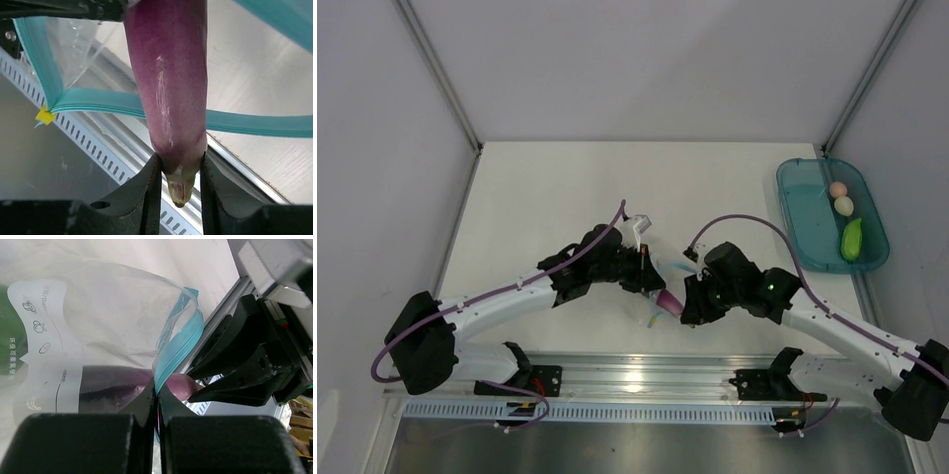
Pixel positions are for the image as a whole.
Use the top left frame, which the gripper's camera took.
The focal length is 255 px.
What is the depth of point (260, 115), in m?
0.24
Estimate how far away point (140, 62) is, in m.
0.11
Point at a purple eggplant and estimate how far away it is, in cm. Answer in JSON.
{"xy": [170, 62], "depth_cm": 10.8}
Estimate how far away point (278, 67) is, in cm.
21.6
